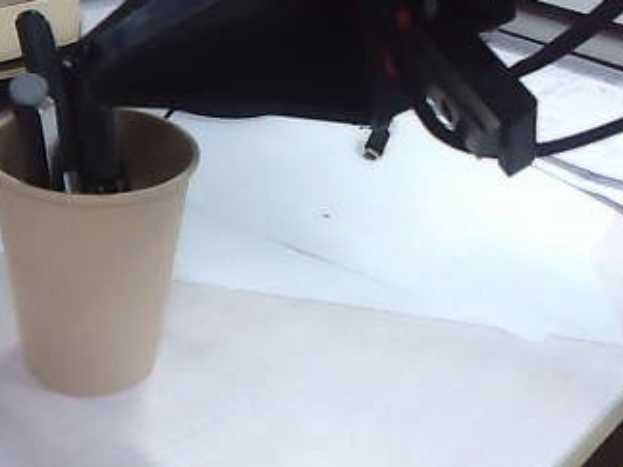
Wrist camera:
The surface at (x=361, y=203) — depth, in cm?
~49.3 cm

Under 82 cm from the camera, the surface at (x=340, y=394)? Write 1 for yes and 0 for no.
1

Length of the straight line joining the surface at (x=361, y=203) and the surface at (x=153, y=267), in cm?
~20.5 cm

